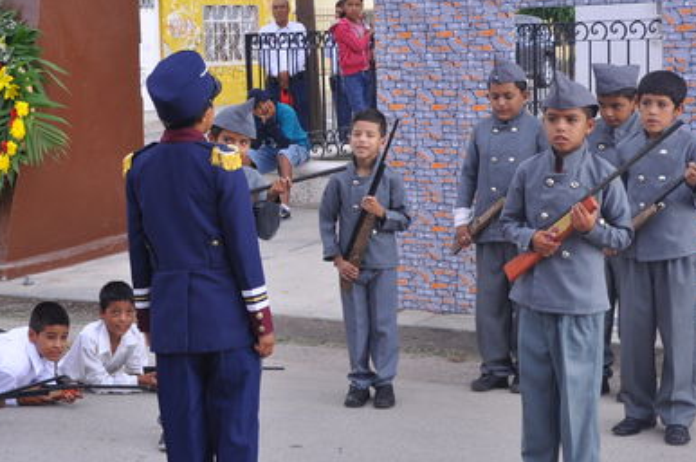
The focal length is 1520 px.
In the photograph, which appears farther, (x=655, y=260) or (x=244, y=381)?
(x=655, y=260)

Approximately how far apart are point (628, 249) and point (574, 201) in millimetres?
1288

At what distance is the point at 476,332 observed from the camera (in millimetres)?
8996

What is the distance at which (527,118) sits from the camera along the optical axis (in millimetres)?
8474

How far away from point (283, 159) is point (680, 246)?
2.31 metres

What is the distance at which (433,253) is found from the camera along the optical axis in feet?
33.3

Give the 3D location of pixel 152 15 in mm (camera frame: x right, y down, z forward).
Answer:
(-4361, -4811, 33855)

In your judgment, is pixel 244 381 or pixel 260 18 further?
pixel 260 18

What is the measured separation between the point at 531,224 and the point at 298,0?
13.6 metres

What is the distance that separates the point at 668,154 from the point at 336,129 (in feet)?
33.6

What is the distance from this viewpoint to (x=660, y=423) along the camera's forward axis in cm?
784

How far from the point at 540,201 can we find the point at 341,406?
7.30ft

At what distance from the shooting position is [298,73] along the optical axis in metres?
17.7

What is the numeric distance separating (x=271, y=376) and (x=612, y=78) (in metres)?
2.82

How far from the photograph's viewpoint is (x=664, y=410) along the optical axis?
7.52 metres

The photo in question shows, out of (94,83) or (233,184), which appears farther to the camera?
(94,83)

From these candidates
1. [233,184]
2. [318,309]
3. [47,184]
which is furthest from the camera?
[47,184]

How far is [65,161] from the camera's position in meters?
12.6

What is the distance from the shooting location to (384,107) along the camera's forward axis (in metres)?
10.2

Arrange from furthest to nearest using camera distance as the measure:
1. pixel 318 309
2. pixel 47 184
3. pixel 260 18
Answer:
pixel 260 18
pixel 47 184
pixel 318 309

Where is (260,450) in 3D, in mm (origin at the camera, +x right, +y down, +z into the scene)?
(-427, 1072, 7440)

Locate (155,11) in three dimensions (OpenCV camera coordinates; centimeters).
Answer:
(-430, -491, 3399)

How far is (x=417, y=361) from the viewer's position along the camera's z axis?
9497 millimetres
